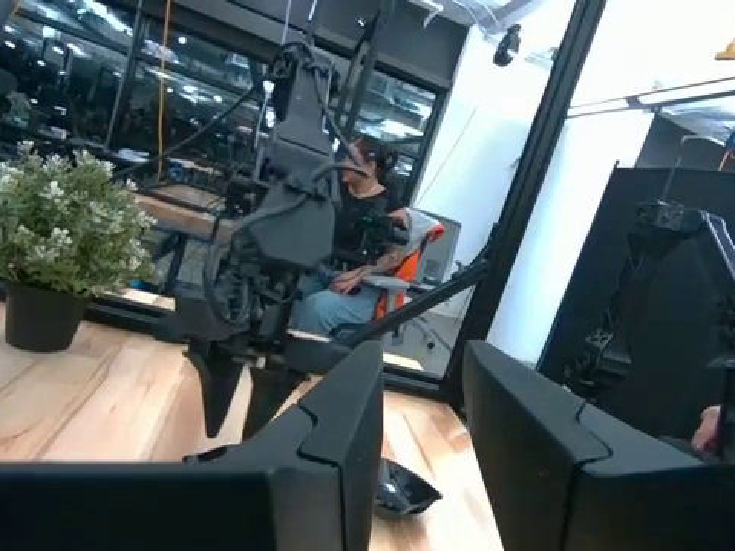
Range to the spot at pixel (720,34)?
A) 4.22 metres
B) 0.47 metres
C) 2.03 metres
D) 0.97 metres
C
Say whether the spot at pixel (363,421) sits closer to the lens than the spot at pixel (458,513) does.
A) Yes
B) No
A
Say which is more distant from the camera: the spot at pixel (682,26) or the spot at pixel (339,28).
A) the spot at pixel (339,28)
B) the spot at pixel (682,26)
A
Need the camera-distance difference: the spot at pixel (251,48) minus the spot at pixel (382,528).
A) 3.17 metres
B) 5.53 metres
A
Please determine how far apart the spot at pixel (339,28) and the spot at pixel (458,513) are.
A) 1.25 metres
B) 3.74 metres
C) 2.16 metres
B
